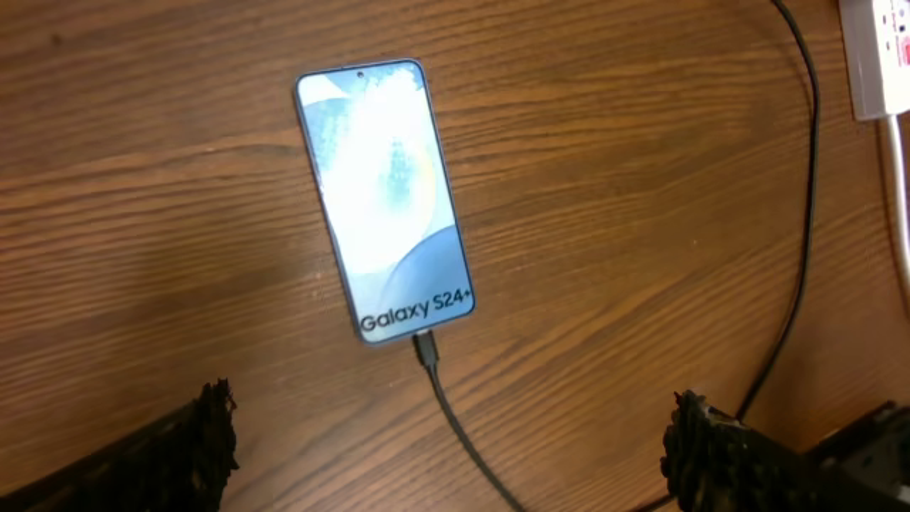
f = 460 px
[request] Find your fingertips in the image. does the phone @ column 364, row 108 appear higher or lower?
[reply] higher
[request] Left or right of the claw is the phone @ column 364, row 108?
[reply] left
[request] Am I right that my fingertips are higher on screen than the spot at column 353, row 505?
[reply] yes
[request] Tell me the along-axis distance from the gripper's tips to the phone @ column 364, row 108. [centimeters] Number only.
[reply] 20.3
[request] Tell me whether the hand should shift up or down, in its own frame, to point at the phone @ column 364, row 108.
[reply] up
